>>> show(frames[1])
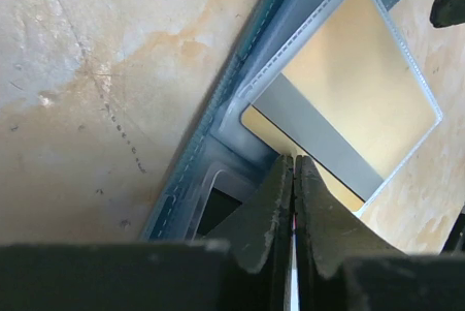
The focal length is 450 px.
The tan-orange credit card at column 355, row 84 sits 3 cm from the gripper's fingertips.
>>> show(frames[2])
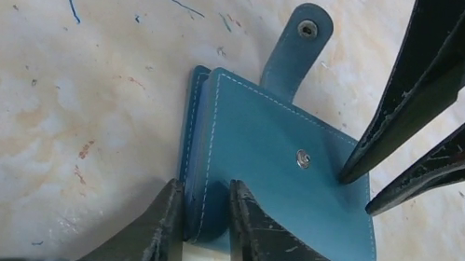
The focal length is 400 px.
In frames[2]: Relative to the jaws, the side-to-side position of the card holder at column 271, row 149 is 3 cm right.
